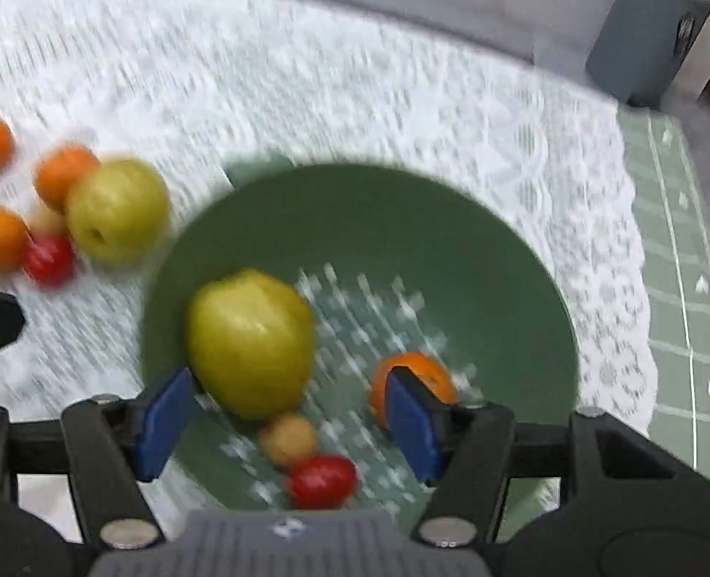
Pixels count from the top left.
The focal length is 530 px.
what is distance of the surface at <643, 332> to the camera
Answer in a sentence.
Its depth is about 361 millimetres.
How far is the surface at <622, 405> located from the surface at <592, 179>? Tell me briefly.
Close to 209 millimetres.
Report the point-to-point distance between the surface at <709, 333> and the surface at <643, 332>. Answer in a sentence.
They're about 79 millimetres apart.
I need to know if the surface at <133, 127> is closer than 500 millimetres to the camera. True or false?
True.
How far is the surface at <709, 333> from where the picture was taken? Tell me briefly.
Maybe 375 millimetres.
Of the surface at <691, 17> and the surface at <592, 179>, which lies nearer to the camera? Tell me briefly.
Closer: the surface at <592, 179>
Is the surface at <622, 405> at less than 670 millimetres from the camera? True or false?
True.
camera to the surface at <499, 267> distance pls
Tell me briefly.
283 millimetres.
